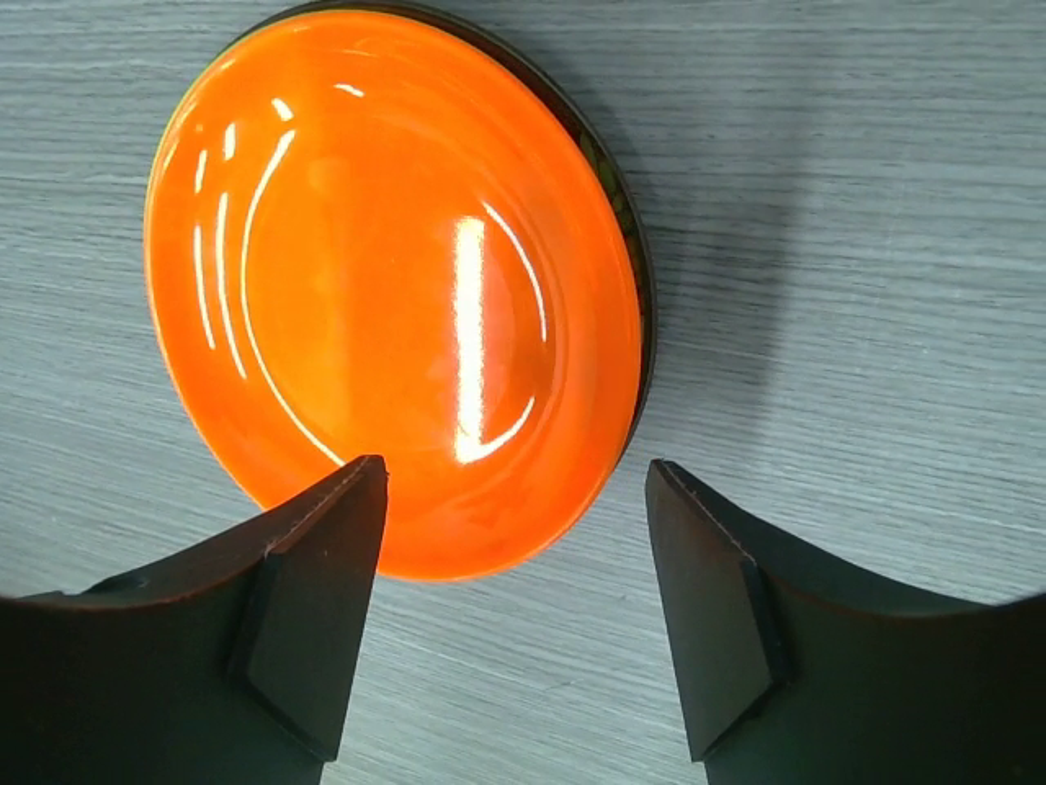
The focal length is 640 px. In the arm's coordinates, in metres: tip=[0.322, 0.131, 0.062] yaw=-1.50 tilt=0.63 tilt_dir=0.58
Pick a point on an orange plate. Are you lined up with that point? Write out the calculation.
Orange plate: pixel (389, 273)
Spot straight below the gripper: (543, 434)
Error right in the image: about -0.049 m
Error up in the image: about 0.038 m
Image right, in the arm's axes = (cos(yaw), sin(yaw)) = (cos(-1.50), sin(-1.50)) = (0.071, -0.997)
Image up, in the arm's axes = (-sin(yaw), cos(yaw)) = (0.997, 0.071)
Move = error right * image right + error up * image up = -0.049 * (0.071, -0.997) + 0.038 * (0.997, 0.071) = (0.034, 0.052) m
Target = tip + move = (0.322, 0.131) + (0.034, 0.052) = (0.356, 0.183) m
Length of the move = sqrt(0.034^2 + 0.052^2) = 0.062 m
Lined up (within 0.02 m)? 0.062 >= 0.02, so no
